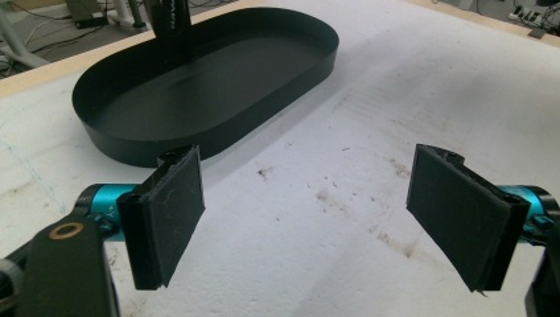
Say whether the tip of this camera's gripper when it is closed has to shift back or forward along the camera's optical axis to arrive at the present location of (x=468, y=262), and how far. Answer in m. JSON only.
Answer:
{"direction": "back", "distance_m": 0.036}

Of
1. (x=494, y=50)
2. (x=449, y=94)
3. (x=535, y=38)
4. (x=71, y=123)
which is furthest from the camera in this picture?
(x=535, y=38)

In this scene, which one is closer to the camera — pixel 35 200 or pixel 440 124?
pixel 35 200

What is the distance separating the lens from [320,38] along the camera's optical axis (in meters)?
0.370

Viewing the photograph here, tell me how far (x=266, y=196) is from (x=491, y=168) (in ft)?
0.660

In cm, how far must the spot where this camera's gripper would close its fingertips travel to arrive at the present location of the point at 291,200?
10.2

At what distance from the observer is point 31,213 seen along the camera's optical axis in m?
0.192

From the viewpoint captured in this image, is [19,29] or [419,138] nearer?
[419,138]

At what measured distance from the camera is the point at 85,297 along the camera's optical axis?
0.153 feet

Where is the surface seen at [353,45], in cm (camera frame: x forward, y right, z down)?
(39.5, 10.1, -15.6)

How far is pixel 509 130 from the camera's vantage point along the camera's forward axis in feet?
0.947

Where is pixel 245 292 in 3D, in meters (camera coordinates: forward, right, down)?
(0.167, -0.021, 0.078)

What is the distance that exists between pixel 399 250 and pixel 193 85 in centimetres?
24.7

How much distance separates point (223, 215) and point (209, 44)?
0.247 metres

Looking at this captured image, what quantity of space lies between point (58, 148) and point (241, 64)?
0.200m

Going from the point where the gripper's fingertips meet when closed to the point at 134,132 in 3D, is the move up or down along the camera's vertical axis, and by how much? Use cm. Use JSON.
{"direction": "up", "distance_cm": 3.0}

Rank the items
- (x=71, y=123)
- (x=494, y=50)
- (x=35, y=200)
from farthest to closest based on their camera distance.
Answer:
(x=494, y=50) > (x=71, y=123) > (x=35, y=200)

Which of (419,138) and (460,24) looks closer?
(419,138)

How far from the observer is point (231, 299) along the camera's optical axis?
0.164m

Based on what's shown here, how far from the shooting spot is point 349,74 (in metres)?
0.341

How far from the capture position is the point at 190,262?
17.7 centimetres

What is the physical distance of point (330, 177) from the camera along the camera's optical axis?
231mm

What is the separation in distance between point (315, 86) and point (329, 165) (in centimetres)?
11.6

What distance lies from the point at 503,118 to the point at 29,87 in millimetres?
490

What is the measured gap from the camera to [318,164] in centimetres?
24.0

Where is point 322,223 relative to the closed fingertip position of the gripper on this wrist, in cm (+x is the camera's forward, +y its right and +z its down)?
(8.8, 2.0, 3.8)

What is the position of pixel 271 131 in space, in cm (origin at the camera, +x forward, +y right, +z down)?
(26.4, -0.8, -2.5)
